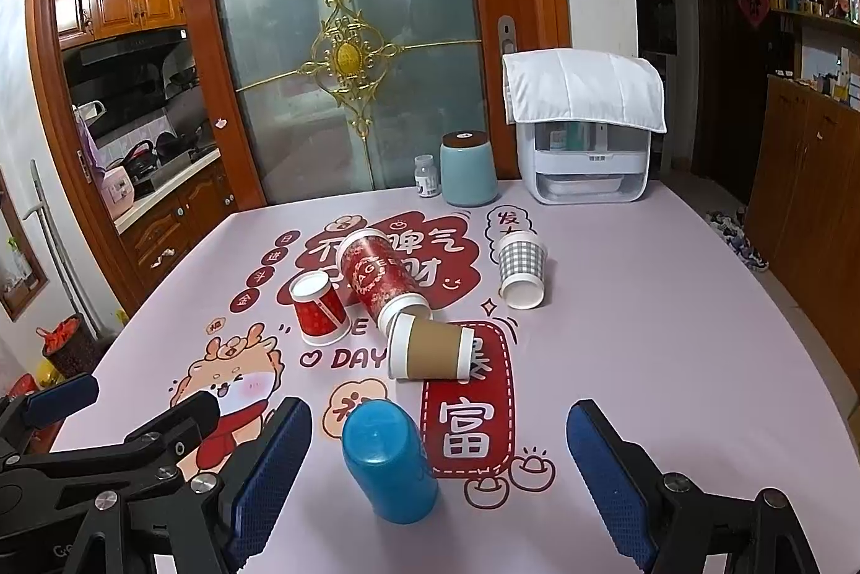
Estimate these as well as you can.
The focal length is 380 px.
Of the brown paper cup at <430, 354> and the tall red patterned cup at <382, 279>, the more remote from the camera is the tall red patterned cup.
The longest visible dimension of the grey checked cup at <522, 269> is 0.11 metres.
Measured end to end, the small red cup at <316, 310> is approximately 0.10 metres.
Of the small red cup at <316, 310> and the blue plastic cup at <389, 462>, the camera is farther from the small red cup.
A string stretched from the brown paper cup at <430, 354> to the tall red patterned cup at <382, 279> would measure 0.13 metres.
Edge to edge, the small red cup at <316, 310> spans 0.06 metres.
